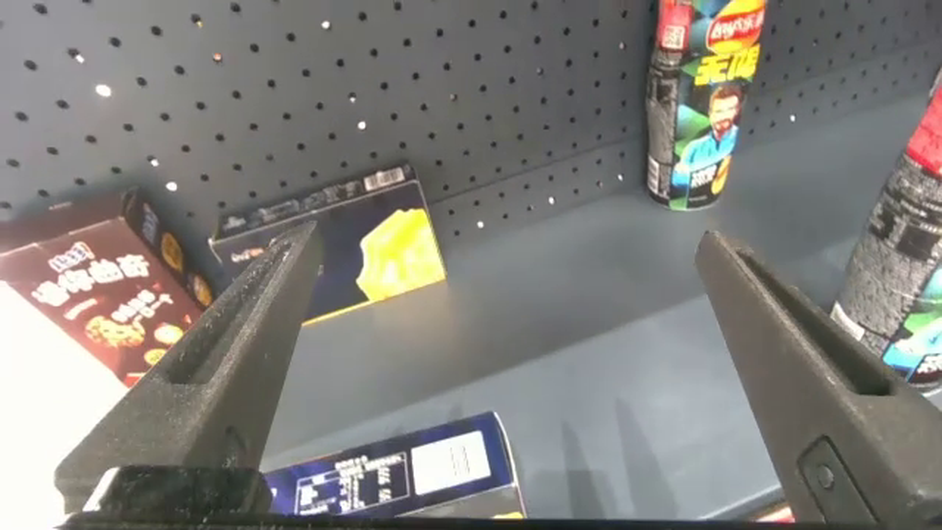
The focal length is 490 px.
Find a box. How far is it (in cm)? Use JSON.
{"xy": [368, 211], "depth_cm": 37.0}
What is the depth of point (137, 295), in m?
0.352
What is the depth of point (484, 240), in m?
0.465
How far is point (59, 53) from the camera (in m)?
0.288
